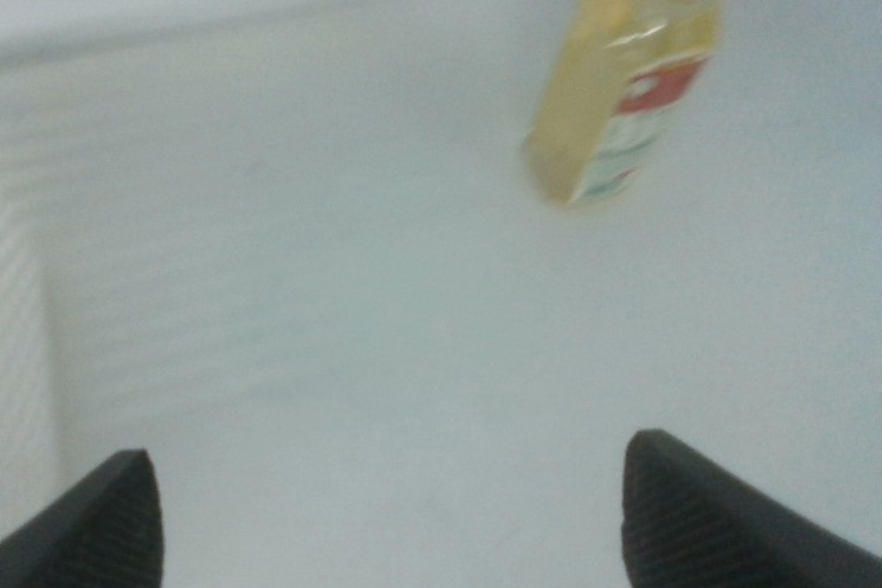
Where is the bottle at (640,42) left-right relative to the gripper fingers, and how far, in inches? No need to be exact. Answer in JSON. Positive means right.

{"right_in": 5}

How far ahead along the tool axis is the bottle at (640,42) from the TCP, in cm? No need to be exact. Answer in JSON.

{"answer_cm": 27}

